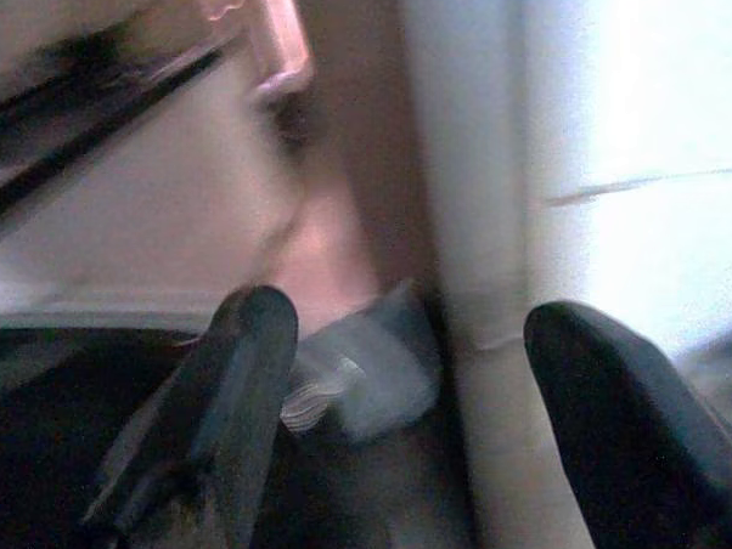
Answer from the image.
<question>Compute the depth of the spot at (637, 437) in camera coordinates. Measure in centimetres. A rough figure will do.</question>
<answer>About 7 centimetres.</answer>
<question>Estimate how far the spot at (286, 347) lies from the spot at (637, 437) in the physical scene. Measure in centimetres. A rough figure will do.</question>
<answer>About 6 centimetres.</answer>
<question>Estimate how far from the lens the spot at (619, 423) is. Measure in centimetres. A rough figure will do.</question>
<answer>About 7 centimetres from the camera.</answer>
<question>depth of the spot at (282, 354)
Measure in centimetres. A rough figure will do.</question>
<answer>Maybe 9 centimetres.</answer>
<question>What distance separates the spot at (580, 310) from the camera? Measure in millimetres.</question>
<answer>Somewhere near 89 millimetres.</answer>
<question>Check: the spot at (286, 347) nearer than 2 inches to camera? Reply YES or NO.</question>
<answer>NO</answer>
